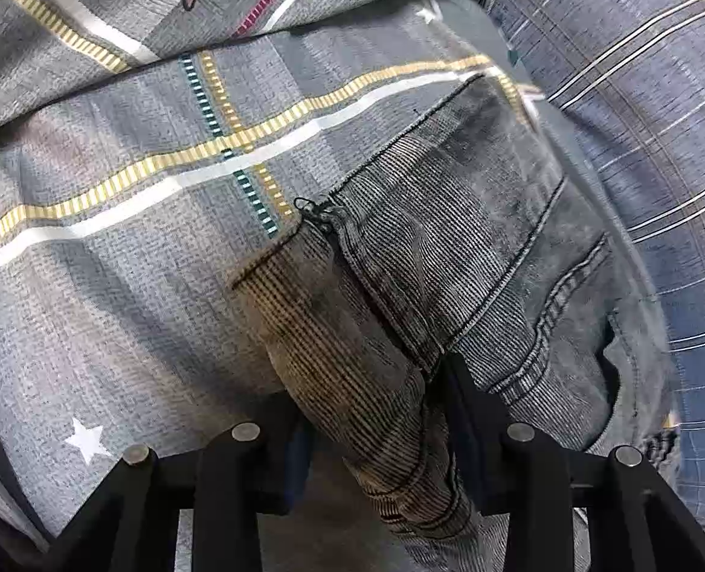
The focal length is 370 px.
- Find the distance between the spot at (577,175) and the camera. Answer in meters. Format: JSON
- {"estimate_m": 0.262}
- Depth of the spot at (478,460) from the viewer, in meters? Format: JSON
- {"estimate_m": 0.069}
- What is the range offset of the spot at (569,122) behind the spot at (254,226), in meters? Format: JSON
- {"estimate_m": 0.184}
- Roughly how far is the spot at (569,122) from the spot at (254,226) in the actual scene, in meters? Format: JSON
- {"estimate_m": 0.340}
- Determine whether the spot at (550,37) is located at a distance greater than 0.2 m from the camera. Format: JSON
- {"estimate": true}
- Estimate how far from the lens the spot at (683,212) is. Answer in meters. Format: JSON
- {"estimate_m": 0.257}
